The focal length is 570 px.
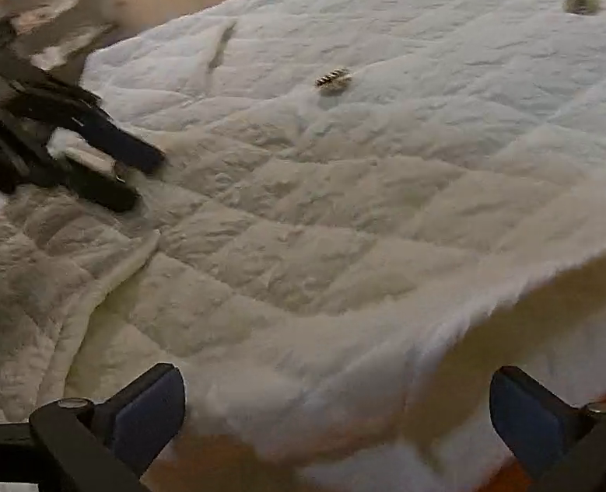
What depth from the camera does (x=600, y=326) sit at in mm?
155

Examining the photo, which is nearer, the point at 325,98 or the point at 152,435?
the point at 152,435

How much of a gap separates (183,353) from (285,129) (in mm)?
160

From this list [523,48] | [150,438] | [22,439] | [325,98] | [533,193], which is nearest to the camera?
[22,439]

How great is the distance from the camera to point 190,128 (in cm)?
40.3

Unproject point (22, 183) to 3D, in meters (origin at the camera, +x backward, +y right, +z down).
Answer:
(-0.277, -0.147, -0.032)

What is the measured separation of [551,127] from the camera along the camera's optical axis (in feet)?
0.81

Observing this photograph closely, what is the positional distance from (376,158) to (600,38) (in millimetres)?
151

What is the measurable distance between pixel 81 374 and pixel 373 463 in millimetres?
163

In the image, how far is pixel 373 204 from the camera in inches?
10.44

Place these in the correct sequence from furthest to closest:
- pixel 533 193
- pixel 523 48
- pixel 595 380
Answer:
1. pixel 523 48
2. pixel 533 193
3. pixel 595 380

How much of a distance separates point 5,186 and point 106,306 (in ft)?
0.28

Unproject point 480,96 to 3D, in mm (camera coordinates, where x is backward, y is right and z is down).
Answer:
(-286, 93, -78)

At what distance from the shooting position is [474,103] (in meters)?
0.28

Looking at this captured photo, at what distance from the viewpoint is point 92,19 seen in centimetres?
243.7

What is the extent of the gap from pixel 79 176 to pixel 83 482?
0.25 metres

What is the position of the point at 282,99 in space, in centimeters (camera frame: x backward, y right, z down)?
(-37.4, -1.4, -9.7)

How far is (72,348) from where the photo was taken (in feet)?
0.87

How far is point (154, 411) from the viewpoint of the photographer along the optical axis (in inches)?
4.52

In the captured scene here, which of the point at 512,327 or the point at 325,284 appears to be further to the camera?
the point at 325,284

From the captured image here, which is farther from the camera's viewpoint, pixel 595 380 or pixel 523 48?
pixel 523 48

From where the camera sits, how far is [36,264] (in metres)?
0.34

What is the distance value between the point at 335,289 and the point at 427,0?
27.0cm
